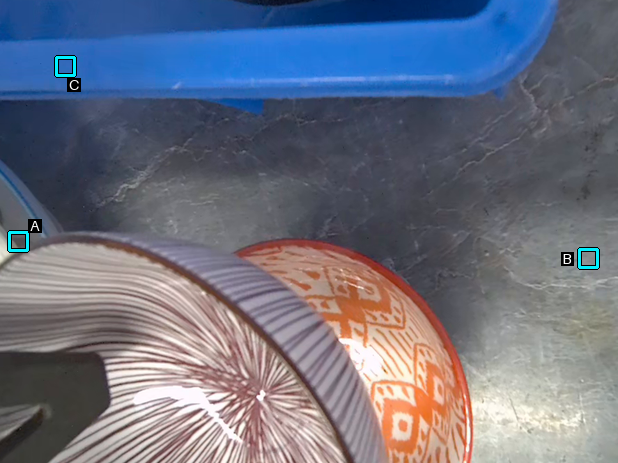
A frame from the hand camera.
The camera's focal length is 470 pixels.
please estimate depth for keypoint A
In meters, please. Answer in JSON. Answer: {"result_m": 0.230}
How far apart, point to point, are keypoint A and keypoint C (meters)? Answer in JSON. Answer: {"result_m": 0.125}
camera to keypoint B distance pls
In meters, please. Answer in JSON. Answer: {"result_m": 0.172}
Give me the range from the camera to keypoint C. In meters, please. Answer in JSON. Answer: {"result_m": 0.133}
